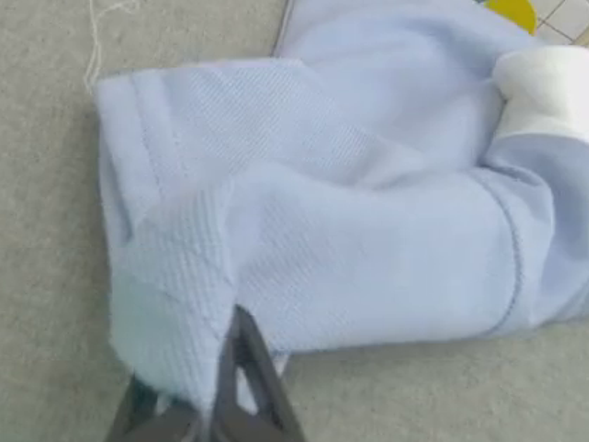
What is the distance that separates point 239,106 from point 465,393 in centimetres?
9.8

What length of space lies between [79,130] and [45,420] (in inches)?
3.06

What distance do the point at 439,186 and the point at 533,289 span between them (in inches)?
1.59

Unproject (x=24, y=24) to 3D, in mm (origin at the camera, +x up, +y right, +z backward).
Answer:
(55, -74, -184)

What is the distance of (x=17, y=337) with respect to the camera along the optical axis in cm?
12.9

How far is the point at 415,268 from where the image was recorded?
15.7 cm

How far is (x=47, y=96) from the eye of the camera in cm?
17.2

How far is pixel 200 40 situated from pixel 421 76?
80 millimetres

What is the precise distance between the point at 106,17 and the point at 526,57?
5.45 inches

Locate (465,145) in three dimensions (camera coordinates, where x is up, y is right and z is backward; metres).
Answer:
(0.023, 0.052, -0.226)

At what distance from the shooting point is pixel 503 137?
0.224 metres

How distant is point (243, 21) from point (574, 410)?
0.533 ft

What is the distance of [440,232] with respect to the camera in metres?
0.162

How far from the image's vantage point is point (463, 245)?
0.167m

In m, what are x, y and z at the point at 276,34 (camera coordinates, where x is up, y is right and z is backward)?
(0.066, -0.007, -0.250)

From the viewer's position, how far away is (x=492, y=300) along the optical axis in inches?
6.95

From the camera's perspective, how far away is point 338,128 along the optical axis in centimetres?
19.9

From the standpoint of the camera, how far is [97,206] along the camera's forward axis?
15.9 cm
